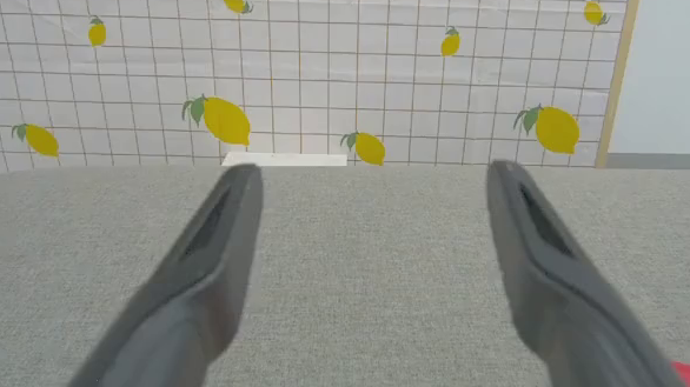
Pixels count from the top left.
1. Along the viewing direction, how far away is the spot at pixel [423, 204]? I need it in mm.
about 449 mm
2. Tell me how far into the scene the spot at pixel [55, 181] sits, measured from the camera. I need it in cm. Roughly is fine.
about 50 cm
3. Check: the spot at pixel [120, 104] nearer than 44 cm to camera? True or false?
false
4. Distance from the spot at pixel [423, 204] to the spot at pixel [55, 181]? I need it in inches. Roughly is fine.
about 12 in
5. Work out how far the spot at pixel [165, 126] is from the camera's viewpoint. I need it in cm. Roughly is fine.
about 104 cm
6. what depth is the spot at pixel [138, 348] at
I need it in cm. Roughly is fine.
about 7 cm
